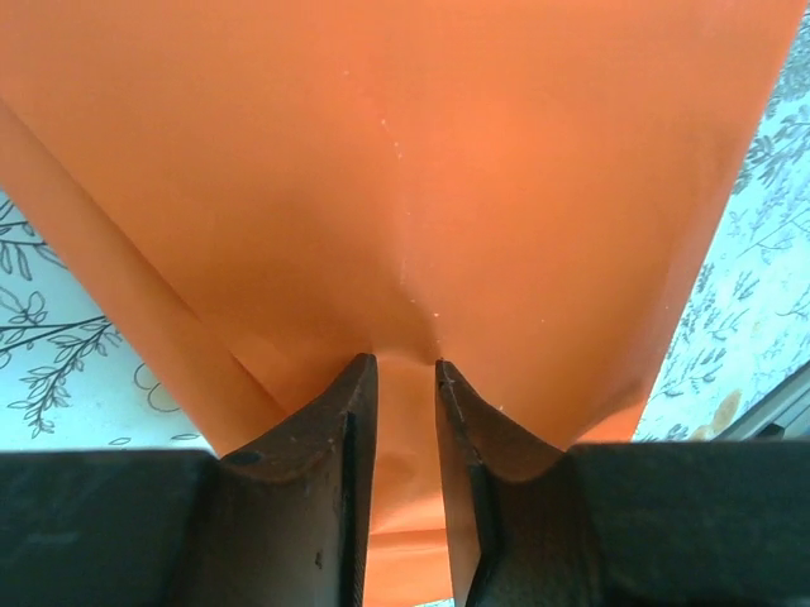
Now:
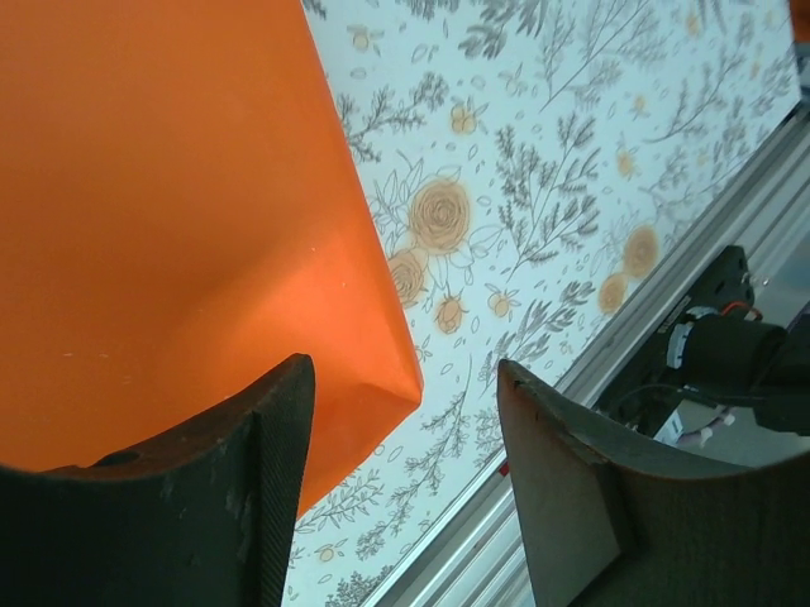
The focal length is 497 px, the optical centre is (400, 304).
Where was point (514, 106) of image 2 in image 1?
[724, 246]
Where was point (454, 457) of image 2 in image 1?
hidden
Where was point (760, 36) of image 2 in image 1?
out of view
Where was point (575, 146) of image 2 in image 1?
[738, 299]
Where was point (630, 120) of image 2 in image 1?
[777, 290]
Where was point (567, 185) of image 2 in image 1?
[717, 333]
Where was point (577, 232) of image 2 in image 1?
[702, 378]
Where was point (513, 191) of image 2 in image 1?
[686, 325]
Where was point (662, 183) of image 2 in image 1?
[766, 354]
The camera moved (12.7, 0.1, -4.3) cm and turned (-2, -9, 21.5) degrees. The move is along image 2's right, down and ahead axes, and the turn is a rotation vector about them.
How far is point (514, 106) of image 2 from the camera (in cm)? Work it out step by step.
In image 1: (724, 246)
Lens distortion: small
Corrected for the turn = (724, 246) rotated by (2, 9, -21.5) degrees = (795, 75)
Parallax in x = 795 - 514 = 281 px
Pixels from centre = 795 - 400 = 395 px
Depth = (focal length · move right - pixels from centre · move ahead) / parallax = (497 · 12.7 - 395 · (-4.3)) / 281 = (6311.9 - (-1698.5)) / 281 = 8010.4 / 281 = 28.5 cm
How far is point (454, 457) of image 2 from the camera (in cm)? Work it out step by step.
In image 1: hidden, so can't triangulate
Estimated depth ≈ 30.2 cm
